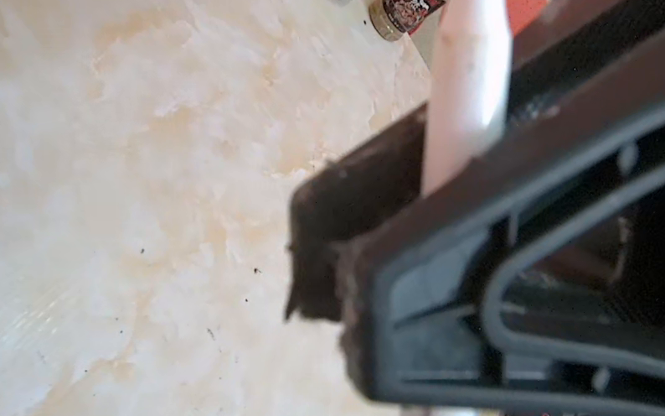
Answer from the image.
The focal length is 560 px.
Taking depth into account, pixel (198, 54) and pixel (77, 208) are 12.5 cm apart.
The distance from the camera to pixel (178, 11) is 34.9 cm.
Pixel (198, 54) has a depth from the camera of 34.8 cm.
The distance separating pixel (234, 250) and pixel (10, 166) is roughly 11.0 cm.
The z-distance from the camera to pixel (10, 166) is 24.9 cm.
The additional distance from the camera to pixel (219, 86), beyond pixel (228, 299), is 4.7 cm.
